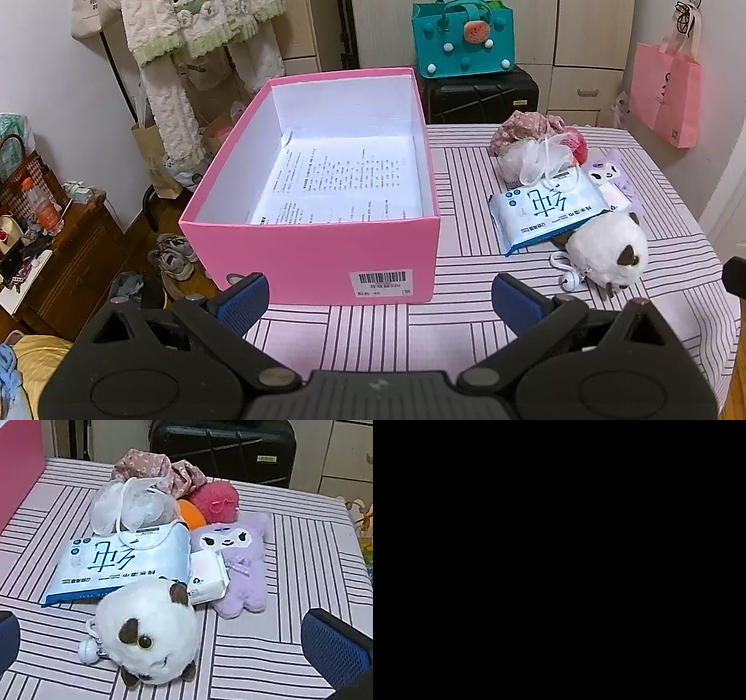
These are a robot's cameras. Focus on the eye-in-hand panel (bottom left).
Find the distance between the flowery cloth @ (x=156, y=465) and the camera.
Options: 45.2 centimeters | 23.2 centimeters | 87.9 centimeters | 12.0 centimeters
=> 45.2 centimeters
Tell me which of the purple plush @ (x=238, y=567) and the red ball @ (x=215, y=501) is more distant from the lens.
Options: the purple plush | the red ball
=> the red ball
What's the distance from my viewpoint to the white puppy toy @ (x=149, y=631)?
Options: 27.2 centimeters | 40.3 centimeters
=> 27.2 centimeters
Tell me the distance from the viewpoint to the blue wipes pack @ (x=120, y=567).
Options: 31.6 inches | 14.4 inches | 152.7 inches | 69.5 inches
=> 14.4 inches
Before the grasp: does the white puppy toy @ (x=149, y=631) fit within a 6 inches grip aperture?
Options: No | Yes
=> Yes
